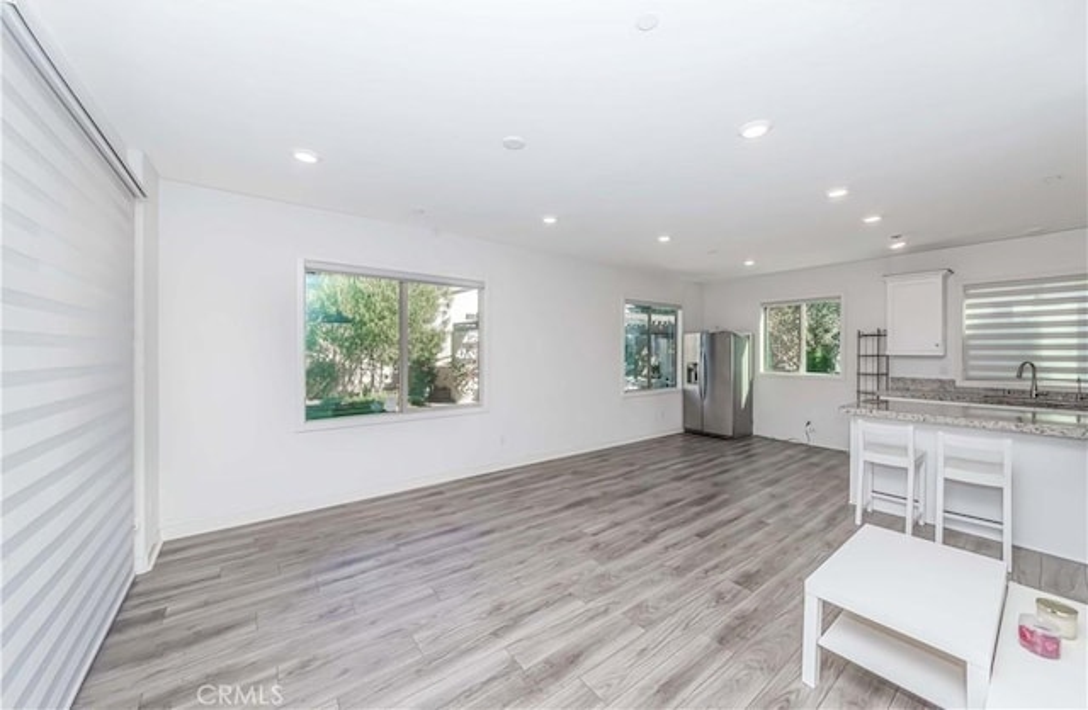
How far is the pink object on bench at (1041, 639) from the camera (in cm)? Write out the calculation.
Edges: (1017, 623), (1060, 651)
Real span ≈ 18.5 cm
Span in pixels = √((1060 − 1017)² + (651 − 623)²) = 51 px
Focal length ≈ 430 px
Depth = focal length × real span ÷ span in pixels = 430 × 18.5 ÷ 51 = 156.0 cm
